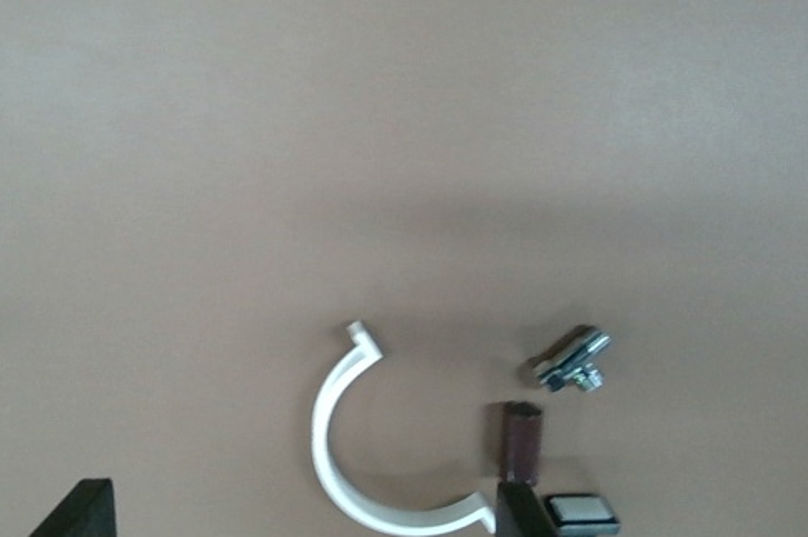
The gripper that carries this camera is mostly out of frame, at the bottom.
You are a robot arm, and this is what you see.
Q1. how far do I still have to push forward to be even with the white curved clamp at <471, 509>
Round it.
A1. 33 centimetres ahead.

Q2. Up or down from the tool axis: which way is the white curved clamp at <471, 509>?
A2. Shift down.

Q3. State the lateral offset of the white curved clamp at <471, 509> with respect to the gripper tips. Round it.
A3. I'd say 11 centimetres right.

